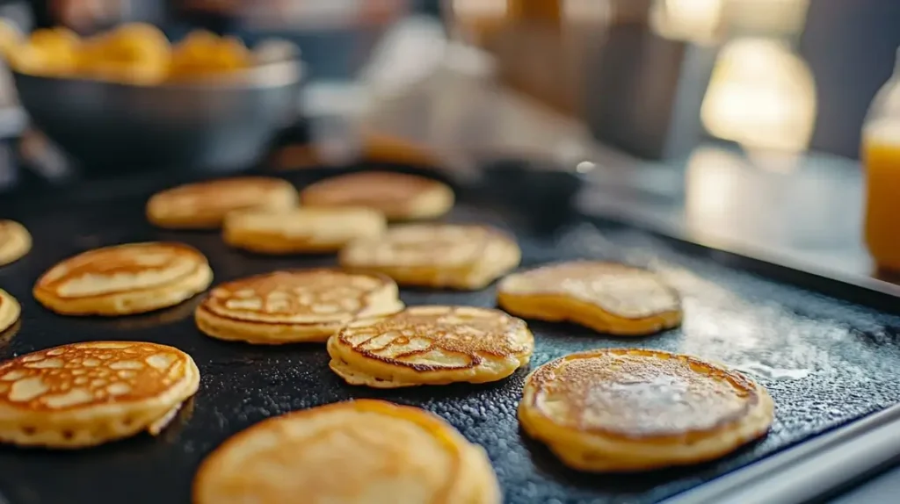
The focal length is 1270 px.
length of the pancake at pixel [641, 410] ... 9.0 centimeters
